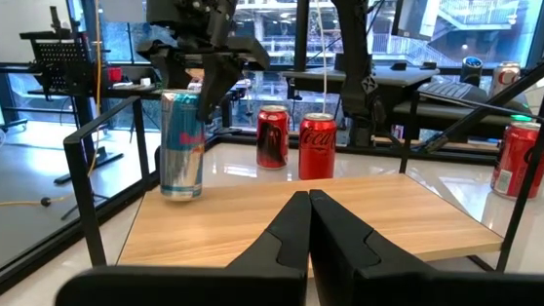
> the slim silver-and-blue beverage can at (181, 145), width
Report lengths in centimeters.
I'd estimate 5.0 centimeters.
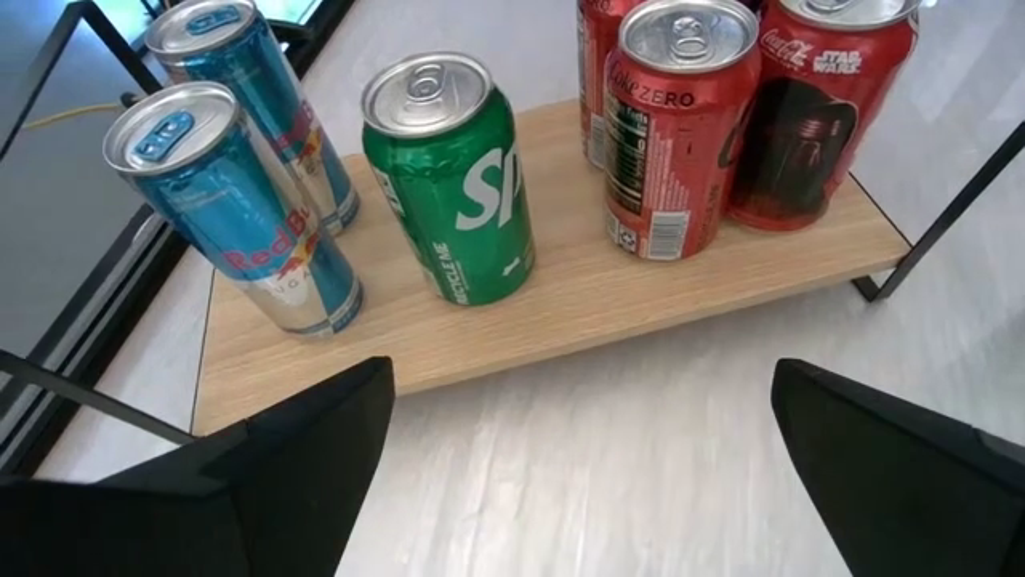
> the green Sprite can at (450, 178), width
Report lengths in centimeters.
I'd estimate 6.0 centimeters.
